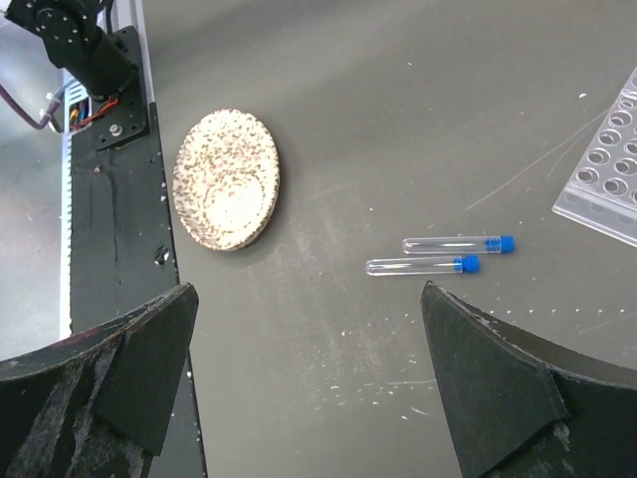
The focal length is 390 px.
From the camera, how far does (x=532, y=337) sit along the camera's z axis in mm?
95

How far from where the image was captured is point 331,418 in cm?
29.1

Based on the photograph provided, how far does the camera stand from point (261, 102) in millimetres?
431

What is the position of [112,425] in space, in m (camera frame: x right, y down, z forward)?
(-0.047, 0.042, 0.088)

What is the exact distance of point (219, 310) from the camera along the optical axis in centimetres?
34.7

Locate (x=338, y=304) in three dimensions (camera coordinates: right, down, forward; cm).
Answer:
(1.7, 5.1, 32.3)

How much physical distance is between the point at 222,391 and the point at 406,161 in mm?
256

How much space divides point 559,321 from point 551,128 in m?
0.168

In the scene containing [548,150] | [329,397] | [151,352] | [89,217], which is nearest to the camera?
[151,352]

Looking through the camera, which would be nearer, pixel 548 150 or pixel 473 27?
pixel 548 150

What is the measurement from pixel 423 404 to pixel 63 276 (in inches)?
14.56

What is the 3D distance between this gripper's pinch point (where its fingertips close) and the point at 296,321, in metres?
0.184

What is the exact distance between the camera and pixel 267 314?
33.5cm

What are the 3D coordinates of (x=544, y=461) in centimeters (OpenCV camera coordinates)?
(4.2, 4.1, 7.2)

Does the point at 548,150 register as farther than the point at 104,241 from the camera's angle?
No

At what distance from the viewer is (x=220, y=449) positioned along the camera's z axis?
0.302 m

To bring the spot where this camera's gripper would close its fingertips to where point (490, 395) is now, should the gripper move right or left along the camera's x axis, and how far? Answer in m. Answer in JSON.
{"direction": "right", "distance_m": 0.045}

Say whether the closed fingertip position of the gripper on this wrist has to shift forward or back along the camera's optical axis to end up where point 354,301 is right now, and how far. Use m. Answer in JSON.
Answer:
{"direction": "forward", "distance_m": 0.172}

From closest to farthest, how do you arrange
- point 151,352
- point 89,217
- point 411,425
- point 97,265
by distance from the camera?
point 151,352, point 411,425, point 97,265, point 89,217

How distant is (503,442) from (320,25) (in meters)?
0.475

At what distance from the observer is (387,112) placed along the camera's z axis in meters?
0.384

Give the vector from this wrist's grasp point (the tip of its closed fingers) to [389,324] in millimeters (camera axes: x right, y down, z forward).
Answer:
(60, 44, 158)

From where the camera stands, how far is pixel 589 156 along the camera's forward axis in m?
0.285

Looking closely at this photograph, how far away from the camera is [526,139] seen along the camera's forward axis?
33.7 centimetres

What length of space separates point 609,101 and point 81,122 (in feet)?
1.863

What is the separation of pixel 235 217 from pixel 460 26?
30.5cm

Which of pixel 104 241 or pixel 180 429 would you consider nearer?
pixel 180 429
